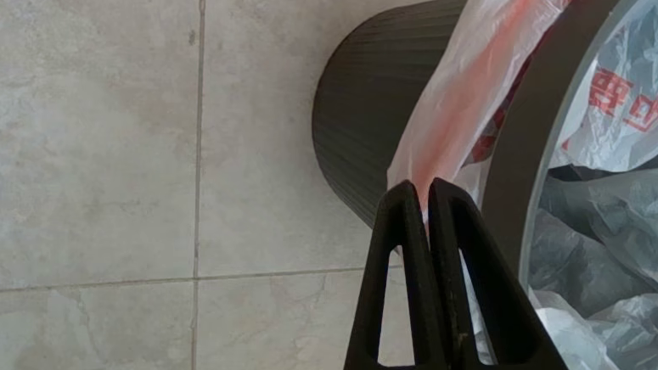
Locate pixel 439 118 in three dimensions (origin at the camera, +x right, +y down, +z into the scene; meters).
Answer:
(0.044, -0.026, 0.217)

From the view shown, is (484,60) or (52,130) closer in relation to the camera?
(484,60)

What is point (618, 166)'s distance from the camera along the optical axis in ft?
1.00

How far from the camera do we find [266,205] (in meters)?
0.49

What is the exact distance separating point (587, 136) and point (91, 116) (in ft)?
1.13

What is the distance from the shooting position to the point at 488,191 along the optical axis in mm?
197

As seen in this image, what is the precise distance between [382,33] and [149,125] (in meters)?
0.19

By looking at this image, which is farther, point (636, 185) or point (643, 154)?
point (636, 185)

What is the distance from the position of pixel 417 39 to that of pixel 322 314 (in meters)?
0.29

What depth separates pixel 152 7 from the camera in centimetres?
43.1

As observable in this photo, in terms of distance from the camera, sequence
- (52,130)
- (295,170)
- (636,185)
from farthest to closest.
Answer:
1. (295,170)
2. (52,130)
3. (636,185)

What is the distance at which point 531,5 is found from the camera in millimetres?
209

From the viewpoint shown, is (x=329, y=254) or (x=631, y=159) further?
(x=329, y=254)

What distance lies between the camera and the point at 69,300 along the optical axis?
17.76 inches

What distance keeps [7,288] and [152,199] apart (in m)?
0.12

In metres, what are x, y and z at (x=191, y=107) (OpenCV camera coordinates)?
(-0.106, -0.061, 0.453)

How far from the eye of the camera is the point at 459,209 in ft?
0.39

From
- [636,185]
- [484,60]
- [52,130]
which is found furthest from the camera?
[52,130]

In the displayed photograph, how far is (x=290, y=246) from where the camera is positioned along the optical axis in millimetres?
504

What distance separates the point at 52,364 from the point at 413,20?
38.6cm

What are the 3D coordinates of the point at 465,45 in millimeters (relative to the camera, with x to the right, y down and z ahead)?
(54, -55, 219)

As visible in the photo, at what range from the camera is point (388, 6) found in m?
0.48

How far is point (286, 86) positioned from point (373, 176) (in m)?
0.15
